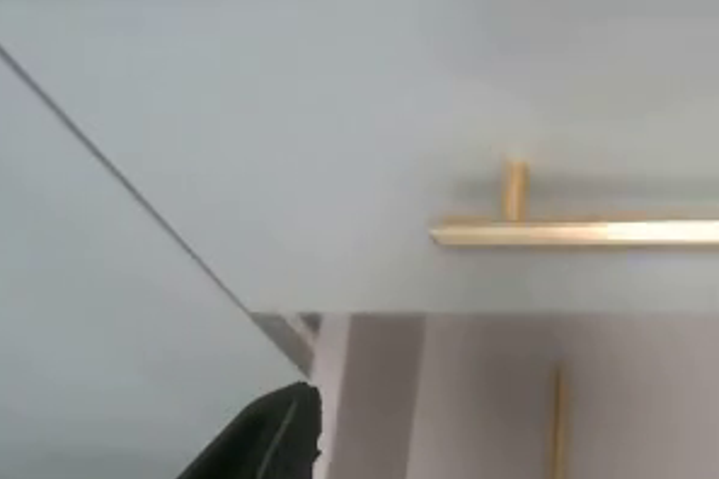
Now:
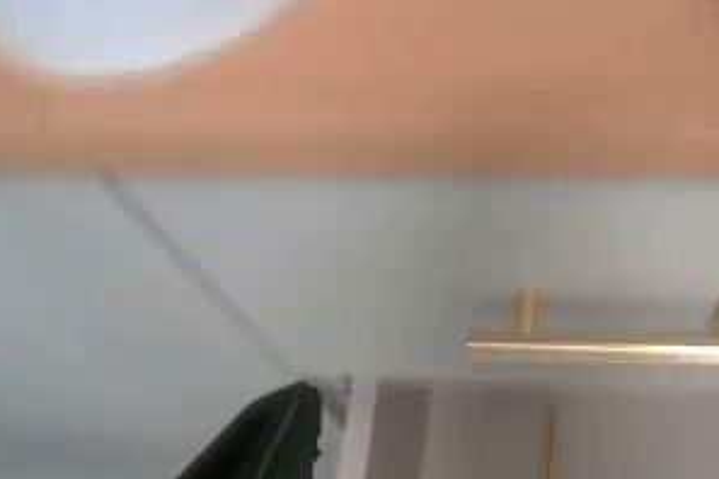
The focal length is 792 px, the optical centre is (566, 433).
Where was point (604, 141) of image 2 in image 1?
out of view
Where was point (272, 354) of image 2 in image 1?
[207, 263]
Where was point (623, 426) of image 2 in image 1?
[642, 387]
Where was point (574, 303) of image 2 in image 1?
[573, 169]
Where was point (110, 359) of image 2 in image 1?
[16, 276]
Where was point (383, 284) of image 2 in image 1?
[325, 141]
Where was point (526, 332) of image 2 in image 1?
[510, 215]
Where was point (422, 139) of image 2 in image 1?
out of view
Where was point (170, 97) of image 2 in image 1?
out of view
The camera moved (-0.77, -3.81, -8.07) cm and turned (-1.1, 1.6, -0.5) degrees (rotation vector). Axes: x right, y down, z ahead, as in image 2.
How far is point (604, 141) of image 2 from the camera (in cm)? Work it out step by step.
Match in image 1: out of view, so can't triangulate
Estimated depth ≈ 26.5 cm
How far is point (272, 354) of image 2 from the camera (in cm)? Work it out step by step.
Match in image 1: (207, 263)
Lens distortion: small
Without the rotation = (207, 263) rotated by (1.1, -1.6, 0.5) degrees = (180, 241)
Parallax in y = 241 - 354 = -113 px
Pixels from centre = 241 - 433 = -192 px
Depth = (focal length × move down - pixels from centre × move ahead) / parallax = (792 × (-3.81) - (-192) × (-8.07)) / (-113) = (-3017.52 - 1549.44) / (-113) = -4566.96 / (-113) = 40.4 cm
